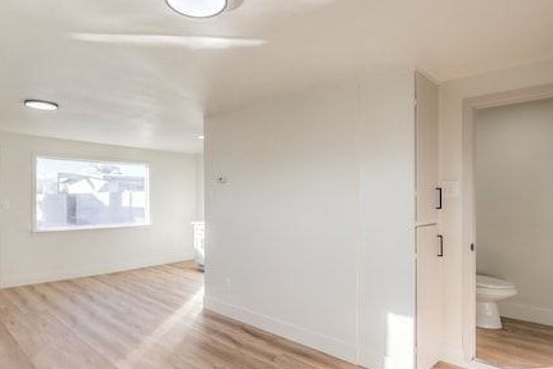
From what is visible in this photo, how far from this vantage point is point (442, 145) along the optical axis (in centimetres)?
298

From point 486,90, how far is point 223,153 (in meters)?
2.41

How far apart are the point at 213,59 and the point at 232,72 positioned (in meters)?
0.27

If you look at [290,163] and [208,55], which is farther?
[290,163]

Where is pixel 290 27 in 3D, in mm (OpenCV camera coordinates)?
(65, -867, 2021)

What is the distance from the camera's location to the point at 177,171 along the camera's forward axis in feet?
23.1

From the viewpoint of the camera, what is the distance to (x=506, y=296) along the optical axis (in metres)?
3.48

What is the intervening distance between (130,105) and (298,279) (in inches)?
94.9

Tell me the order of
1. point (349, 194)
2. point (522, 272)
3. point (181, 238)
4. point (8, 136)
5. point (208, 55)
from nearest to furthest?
point (208, 55), point (349, 194), point (522, 272), point (8, 136), point (181, 238)

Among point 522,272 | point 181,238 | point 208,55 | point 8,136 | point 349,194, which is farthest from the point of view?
point 181,238

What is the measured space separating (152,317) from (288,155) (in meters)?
2.30

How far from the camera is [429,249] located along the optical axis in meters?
2.78

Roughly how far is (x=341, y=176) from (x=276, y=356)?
1.58 metres

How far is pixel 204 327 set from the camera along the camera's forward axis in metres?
3.37

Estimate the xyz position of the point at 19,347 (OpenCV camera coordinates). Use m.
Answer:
(-2.22, 1.42, 2.71)

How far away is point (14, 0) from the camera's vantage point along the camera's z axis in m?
1.64

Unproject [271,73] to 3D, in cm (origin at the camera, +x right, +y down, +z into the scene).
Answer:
(-6, -84, 274)

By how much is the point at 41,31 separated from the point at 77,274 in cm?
456

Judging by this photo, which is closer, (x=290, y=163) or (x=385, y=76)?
(x=385, y=76)

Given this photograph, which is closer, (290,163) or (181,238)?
(290,163)

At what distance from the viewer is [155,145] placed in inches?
240

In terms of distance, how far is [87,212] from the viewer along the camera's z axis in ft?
18.6

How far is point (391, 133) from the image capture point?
2.69 meters
